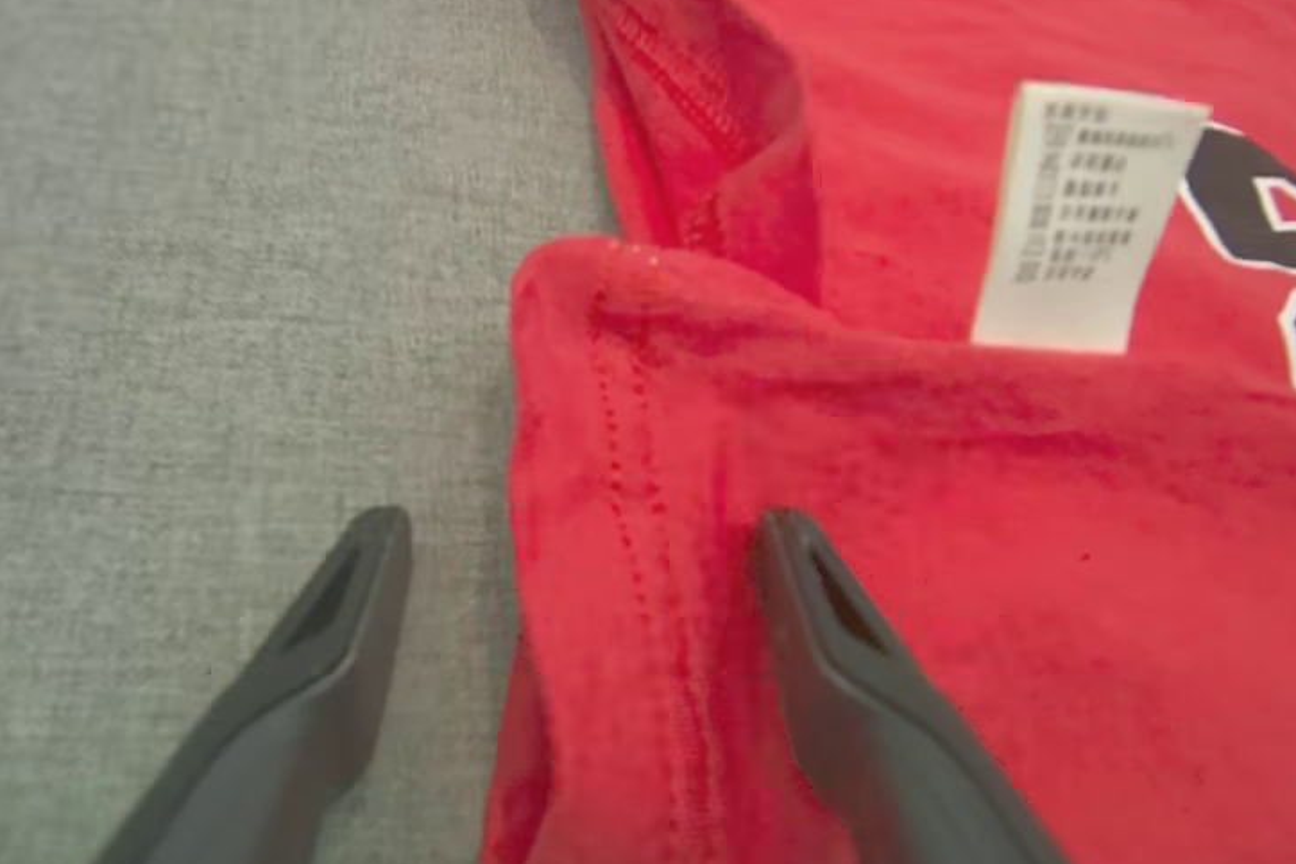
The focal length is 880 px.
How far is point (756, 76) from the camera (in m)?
0.139
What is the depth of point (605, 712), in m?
0.094
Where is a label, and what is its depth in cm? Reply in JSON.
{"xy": [1099, 144], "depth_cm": 10.1}
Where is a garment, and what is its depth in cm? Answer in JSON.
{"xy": [1275, 559], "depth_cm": 12.4}
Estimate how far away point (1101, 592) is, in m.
0.115
